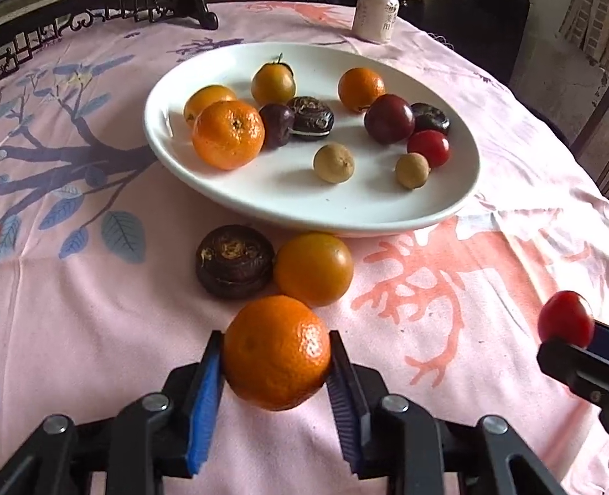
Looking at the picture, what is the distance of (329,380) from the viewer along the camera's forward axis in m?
0.107

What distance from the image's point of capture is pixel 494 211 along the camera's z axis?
0.238 meters

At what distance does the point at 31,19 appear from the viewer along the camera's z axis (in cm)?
27.2

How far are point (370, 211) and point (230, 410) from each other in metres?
0.140

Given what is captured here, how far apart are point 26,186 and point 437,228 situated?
0.301m

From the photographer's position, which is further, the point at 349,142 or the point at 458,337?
the point at 349,142

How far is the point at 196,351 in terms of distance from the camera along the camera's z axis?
5.75 inches

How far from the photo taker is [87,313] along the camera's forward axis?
0.146 meters

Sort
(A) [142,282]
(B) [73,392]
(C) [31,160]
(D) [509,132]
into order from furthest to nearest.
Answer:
(D) [509,132]
(C) [31,160]
(A) [142,282]
(B) [73,392]

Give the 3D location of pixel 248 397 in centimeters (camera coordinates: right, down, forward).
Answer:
(-1.8, 5.0, 10.4)

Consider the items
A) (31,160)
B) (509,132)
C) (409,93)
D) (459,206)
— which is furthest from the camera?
(509,132)

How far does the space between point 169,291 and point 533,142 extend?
40.9cm

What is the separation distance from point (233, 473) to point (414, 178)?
0.199m

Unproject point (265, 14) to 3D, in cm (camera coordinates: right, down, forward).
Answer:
(-5.8, -40.6, 49.0)

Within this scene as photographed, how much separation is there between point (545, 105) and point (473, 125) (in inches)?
53.68

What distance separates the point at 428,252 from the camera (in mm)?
205

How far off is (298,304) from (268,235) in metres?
0.082

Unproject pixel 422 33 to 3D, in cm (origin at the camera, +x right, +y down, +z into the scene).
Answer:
(23.4, -40.6, 53.0)

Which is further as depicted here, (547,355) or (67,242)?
(67,242)

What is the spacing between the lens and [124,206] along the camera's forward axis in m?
0.192

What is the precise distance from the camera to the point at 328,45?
407 millimetres

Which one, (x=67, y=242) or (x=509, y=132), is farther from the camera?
(x=509, y=132)

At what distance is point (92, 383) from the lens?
0.125 metres
